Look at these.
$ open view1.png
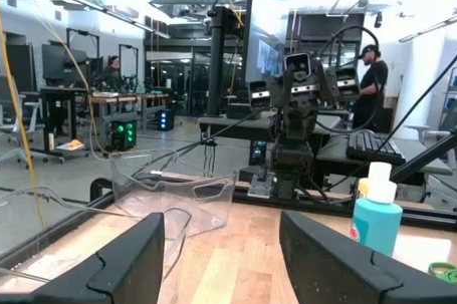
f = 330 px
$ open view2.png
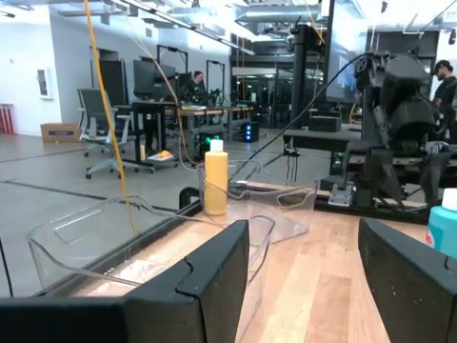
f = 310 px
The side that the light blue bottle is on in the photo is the right.
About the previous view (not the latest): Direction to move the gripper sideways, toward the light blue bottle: right.
